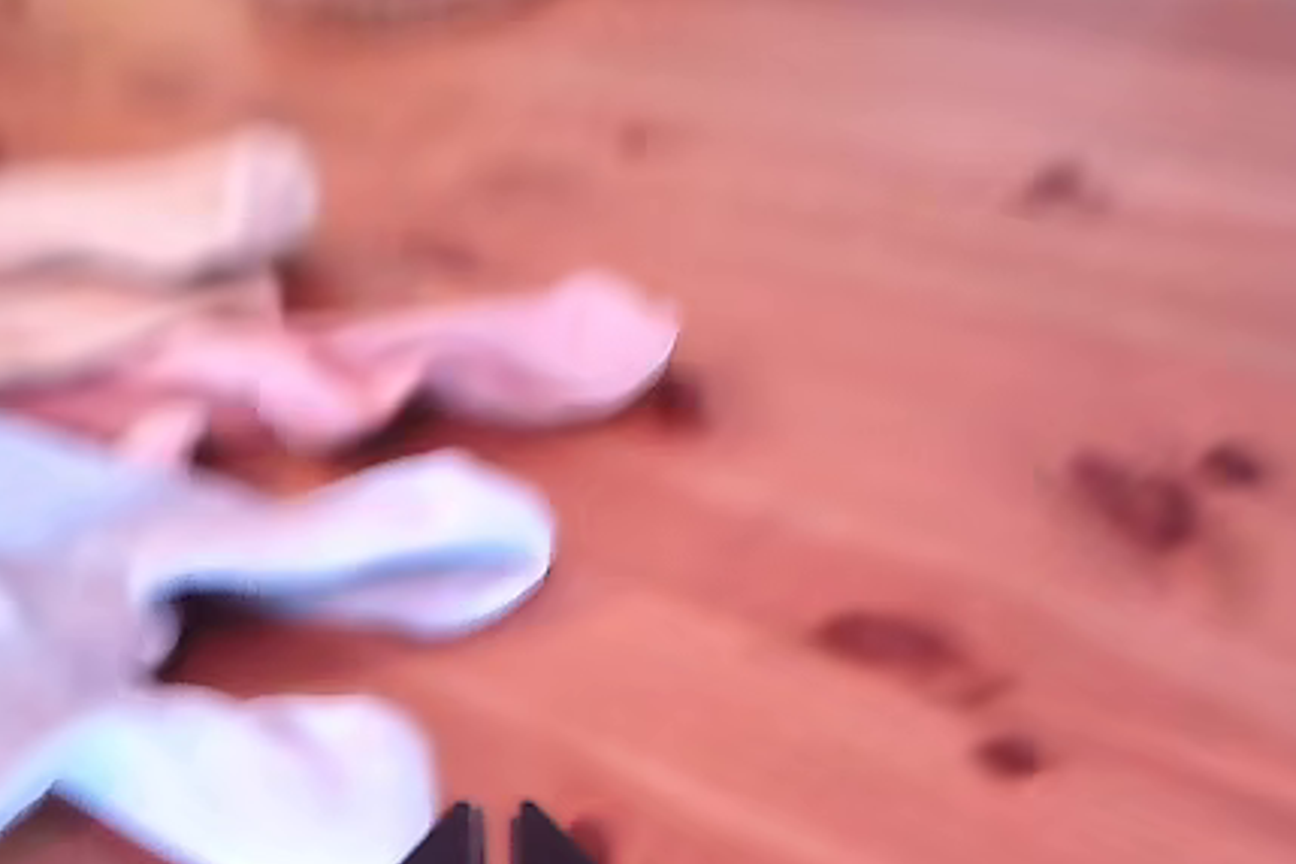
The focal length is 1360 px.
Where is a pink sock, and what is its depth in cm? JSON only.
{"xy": [457, 357], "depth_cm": 41.5}
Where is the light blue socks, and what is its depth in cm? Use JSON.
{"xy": [92, 614], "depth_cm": 40.6}
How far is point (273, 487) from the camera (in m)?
0.435
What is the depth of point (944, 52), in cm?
50.2
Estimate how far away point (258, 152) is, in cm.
47.2
